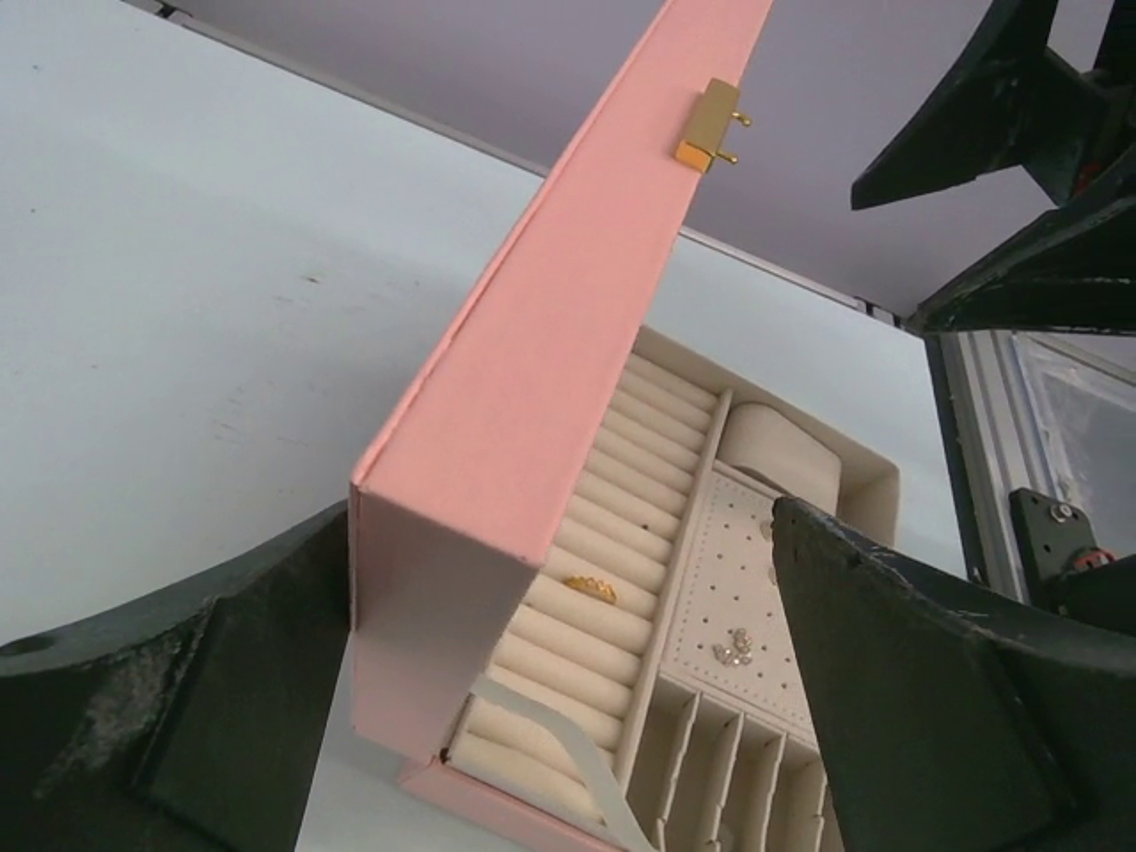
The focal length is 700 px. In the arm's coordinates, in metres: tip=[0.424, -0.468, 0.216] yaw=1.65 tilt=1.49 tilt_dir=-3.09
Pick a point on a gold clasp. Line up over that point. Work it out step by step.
Gold clasp: pixel (703, 134)
Where the gripper would land: (420, 712)
Gap right in the picture: about 0.011 m
Gap up in the picture: about 0.062 m
Picture right, in the arm's axes = (cos(yaw), sin(yaw)) = (cos(1.65), sin(1.65)) = (-0.079, 0.997)
Picture up, in the arm's axes = (-sin(yaw), cos(yaw)) = (-0.997, -0.079)
Move = gap right * picture right + gap up * picture up = 0.011 * (-0.079, 0.997) + 0.062 * (-0.997, -0.079) = (-0.063, 0.006) m
Target = tip + move = (0.424, -0.468) + (-0.063, 0.006) = (0.361, -0.462) m
Distance to move = sqrt((-0.063)^2 + 0.006^2) = 0.063 m
Lined up already (within 0.02 m)? 0.063 >= 0.02, so no
